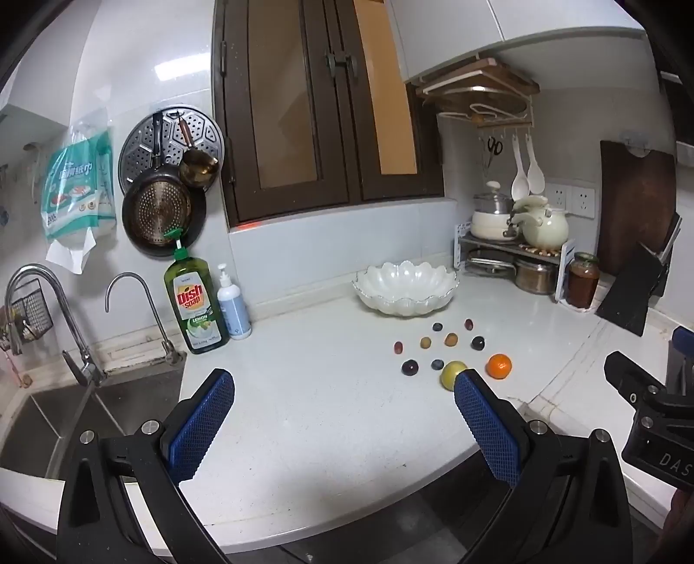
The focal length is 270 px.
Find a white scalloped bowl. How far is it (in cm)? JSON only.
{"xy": [406, 290], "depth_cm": 77.1}
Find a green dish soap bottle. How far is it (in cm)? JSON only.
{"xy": [186, 279], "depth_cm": 51.0}
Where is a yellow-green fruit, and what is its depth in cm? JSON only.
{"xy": [454, 367], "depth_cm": 39.0}
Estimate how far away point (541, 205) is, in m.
0.575
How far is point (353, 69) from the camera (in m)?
0.626
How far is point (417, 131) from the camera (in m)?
0.800
